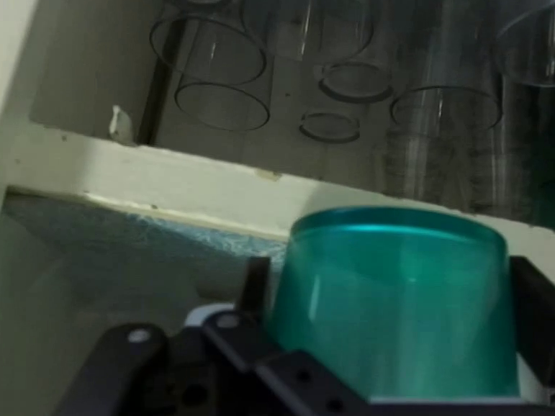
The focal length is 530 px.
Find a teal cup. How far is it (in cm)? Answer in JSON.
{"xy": [394, 309], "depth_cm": 13.0}
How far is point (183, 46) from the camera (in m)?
0.406
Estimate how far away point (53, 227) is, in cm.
23.0
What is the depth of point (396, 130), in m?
0.489
